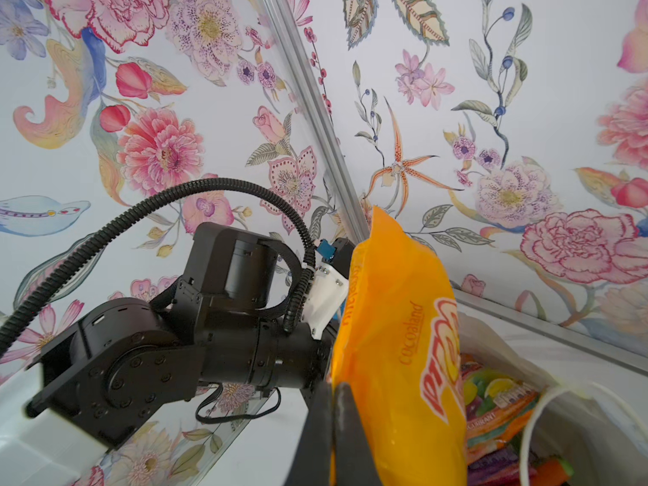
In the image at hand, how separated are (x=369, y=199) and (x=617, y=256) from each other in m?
0.437

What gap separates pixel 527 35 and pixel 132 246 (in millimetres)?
596

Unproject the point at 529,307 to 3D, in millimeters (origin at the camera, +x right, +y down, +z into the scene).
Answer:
(393, 114, 543)

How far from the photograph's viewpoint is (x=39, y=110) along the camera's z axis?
0.360 metres

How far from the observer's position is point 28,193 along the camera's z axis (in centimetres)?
37.2

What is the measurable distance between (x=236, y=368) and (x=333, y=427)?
0.188 meters

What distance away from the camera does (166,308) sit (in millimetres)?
250

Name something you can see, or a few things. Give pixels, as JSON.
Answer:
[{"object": "orange packet", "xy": [401, 338]}]

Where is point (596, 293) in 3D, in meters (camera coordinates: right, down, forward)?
(0.425, 0.072, 0.440)

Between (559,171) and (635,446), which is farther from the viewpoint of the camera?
(559,171)

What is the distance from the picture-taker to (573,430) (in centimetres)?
25.0

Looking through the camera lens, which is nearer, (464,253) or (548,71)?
(548,71)

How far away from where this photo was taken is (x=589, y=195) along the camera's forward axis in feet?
1.217

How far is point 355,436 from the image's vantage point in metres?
0.070

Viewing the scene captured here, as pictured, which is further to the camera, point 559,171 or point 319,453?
point 559,171

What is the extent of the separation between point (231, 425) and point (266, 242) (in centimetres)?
57.3

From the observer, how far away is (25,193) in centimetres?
37.0

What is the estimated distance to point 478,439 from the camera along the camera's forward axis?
0.244 m
